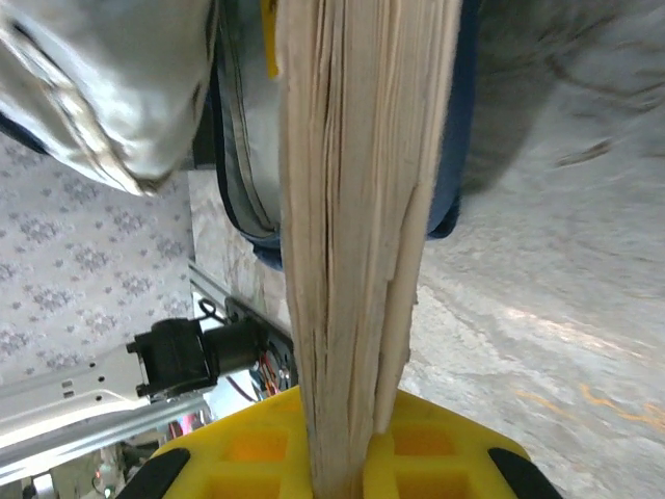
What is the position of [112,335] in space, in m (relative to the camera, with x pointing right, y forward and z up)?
(-0.406, 0.736, -0.157)

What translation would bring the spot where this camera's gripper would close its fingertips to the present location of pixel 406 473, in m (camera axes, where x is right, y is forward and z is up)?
(0.009, -0.035, 0.003)

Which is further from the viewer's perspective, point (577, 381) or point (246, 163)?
point (246, 163)

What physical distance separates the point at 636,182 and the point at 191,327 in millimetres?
441

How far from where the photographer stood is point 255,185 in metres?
0.402

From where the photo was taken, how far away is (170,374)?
1.443 feet

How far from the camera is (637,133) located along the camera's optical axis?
0.166 metres

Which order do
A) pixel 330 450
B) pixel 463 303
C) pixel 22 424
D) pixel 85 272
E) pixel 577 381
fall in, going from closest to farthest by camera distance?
pixel 330 450, pixel 577 381, pixel 463 303, pixel 22 424, pixel 85 272

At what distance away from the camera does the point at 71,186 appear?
64.6 centimetres

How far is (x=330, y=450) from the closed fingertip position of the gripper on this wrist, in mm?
33

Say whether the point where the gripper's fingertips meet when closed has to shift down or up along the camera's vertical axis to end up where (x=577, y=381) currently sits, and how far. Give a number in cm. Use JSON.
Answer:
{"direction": "down", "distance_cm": 3.1}

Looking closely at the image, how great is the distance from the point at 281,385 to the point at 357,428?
469 mm

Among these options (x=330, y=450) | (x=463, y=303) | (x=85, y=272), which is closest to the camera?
(x=330, y=450)

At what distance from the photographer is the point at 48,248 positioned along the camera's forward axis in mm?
647

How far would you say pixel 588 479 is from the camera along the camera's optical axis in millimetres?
205

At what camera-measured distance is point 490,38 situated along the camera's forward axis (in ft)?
0.695

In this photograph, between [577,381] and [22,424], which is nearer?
[577,381]

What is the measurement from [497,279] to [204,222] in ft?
1.784

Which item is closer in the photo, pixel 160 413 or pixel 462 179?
pixel 462 179

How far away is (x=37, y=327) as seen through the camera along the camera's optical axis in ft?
2.177

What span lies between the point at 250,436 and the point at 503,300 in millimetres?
194

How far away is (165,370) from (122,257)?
357 millimetres

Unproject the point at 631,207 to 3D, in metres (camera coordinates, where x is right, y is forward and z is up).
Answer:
(0.127, 0.172, 0.018)

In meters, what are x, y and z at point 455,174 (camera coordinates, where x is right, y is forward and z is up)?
(0.063, 0.211, 0.039)

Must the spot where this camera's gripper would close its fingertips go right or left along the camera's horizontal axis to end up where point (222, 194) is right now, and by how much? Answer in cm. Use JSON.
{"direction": "left", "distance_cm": 11.0}

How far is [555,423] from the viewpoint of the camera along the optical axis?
0.215 metres

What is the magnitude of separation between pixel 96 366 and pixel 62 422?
0.190 ft
